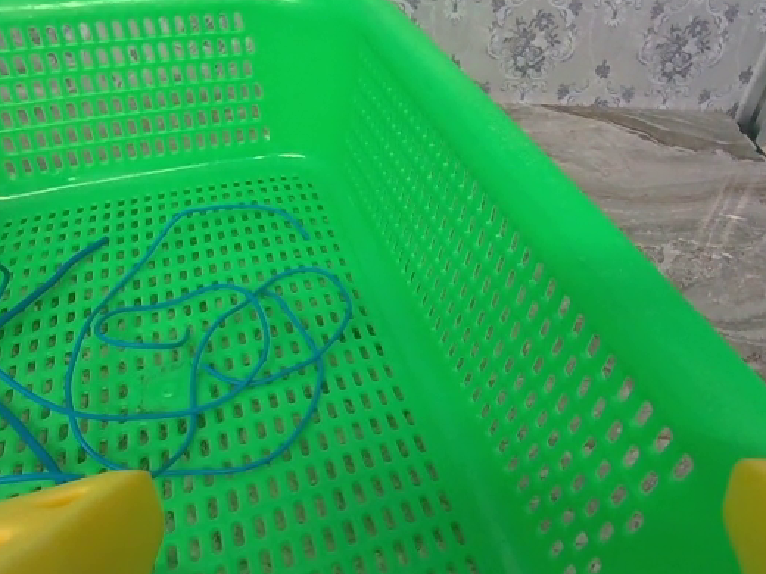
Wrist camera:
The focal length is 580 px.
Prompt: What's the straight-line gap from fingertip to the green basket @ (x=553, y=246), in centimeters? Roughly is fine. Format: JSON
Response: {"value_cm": 8}

